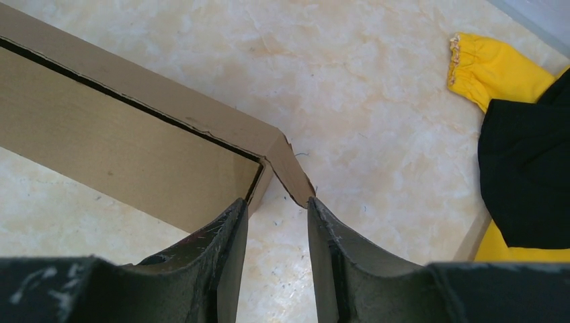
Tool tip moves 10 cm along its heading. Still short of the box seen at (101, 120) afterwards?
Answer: No.
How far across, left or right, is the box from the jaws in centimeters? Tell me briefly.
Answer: From here, 11.2 cm left.
